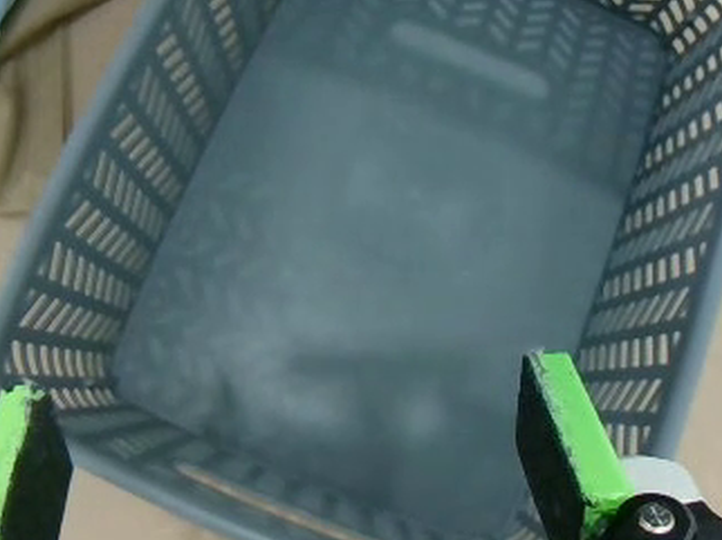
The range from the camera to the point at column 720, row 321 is 388 mm.
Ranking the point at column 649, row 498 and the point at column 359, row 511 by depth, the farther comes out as the point at column 359, row 511.
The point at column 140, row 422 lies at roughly 347 mm from the camera.
